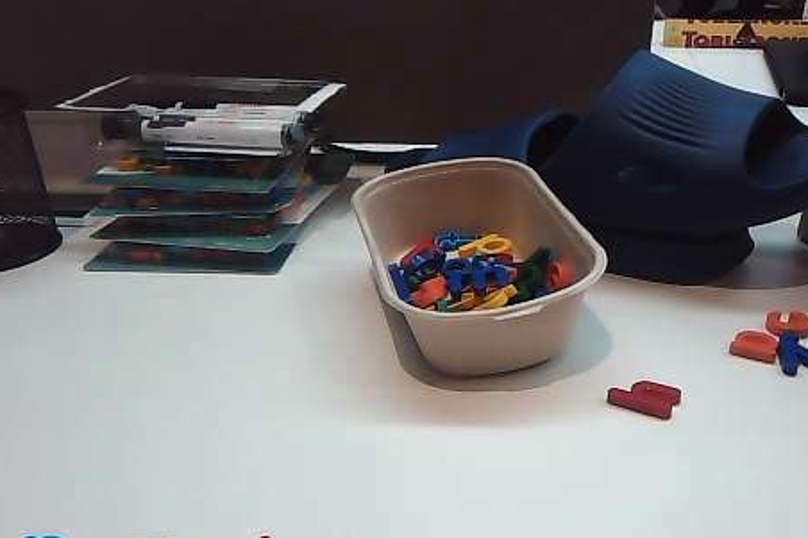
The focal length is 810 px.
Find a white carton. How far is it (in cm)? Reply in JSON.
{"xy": [490, 195], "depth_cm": 53.3}
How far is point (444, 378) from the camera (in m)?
0.42
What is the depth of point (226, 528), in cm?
32.8
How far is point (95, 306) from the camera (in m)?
0.50
